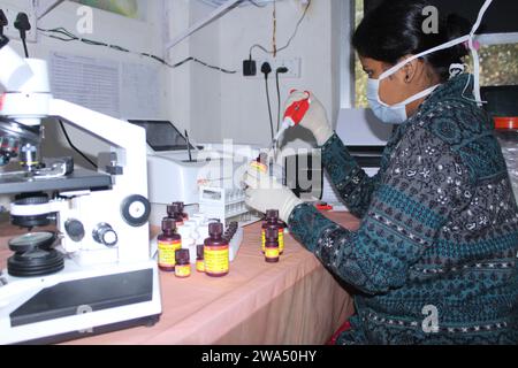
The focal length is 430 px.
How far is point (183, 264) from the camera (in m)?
0.878
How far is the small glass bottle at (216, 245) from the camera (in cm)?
86.9
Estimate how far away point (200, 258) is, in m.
0.914
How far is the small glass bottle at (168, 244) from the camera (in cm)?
90.5
